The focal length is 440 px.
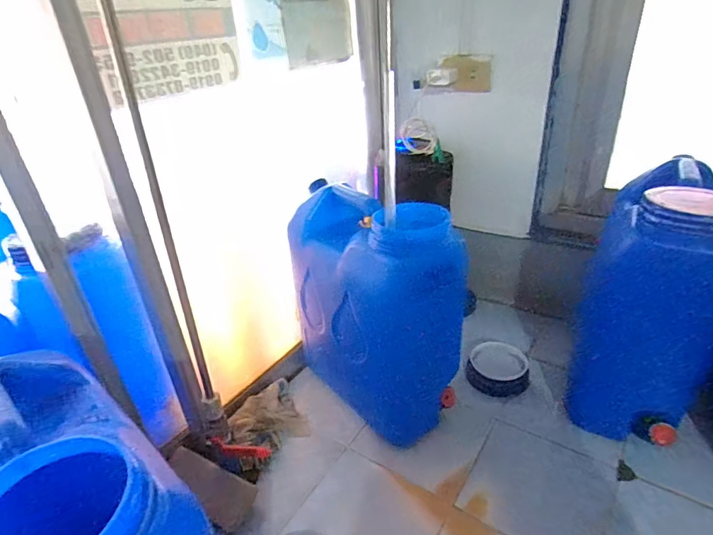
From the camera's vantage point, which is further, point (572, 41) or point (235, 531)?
point (572, 41)

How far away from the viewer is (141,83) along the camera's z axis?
1.928ft

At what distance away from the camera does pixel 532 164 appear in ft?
3.143

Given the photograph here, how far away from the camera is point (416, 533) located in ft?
2.153

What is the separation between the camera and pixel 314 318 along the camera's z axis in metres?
0.804

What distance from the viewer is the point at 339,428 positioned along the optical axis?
82.8cm

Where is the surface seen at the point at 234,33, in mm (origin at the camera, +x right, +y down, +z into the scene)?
(-190, -363, 683)

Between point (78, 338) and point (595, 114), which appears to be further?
point (595, 114)

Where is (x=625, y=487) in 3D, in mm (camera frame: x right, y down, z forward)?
(413, 338, 691)

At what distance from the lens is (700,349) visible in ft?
2.412

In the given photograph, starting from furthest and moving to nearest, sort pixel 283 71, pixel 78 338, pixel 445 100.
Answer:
pixel 445 100, pixel 283 71, pixel 78 338

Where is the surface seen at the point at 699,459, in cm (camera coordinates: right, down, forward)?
(53.5, 30.1, 70.5)

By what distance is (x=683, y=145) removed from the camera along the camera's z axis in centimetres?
98.9

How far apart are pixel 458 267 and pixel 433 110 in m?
0.470

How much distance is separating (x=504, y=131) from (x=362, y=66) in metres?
0.339

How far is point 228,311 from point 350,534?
42.0 centimetres

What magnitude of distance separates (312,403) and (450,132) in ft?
2.173

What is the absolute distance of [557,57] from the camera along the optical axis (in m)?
0.846

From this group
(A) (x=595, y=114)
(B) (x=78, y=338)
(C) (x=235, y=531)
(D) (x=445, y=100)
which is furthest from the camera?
(D) (x=445, y=100)

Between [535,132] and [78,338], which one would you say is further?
[535,132]

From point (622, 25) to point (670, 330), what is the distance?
0.548 m

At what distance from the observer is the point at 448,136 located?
1017 mm

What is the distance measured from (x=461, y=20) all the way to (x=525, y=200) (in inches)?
15.74
